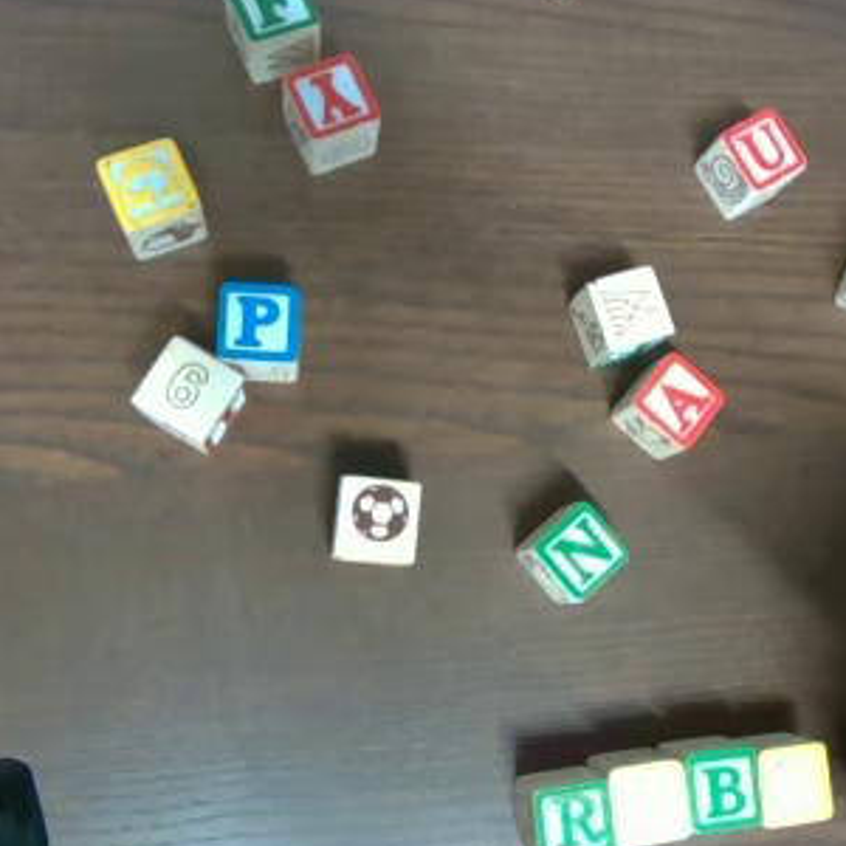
Q1. Width of the red-lettered cube at 675,401 please. (Unit: cm)
A1. 3.7

Q2. What does the block at 148,181 measure across, in cm?
A2. 3.0

